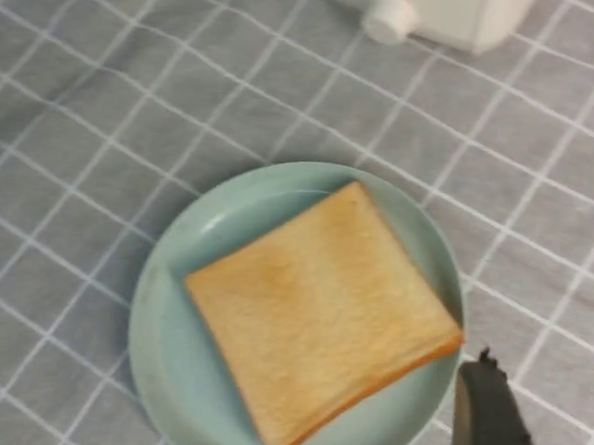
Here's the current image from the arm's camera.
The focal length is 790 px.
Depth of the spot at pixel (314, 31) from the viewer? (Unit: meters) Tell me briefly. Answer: Its depth is about 0.520 meters.
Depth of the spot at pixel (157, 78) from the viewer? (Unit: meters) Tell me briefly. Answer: Its depth is about 0.522 meters.
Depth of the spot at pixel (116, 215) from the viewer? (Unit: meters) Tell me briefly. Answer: Its depth is about 0.492 meters.
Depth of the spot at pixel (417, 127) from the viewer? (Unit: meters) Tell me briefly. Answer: Its depth is about 0.490 meters.
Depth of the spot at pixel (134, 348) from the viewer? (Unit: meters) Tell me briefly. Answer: Its depth is about 0.442 meters.
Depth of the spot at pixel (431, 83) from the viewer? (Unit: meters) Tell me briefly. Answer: Its depth is about 0.497 meters.
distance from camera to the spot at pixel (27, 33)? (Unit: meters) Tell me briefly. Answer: Estimated at 0.551 meters.
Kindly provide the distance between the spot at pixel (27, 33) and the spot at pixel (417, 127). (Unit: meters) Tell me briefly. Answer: I get 0.279 meters.
